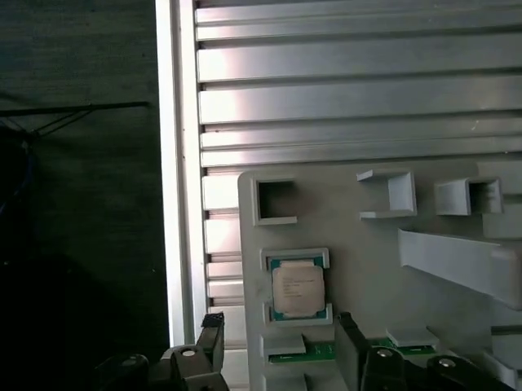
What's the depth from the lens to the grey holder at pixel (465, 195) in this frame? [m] 0.251
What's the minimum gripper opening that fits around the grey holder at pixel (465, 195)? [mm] 29
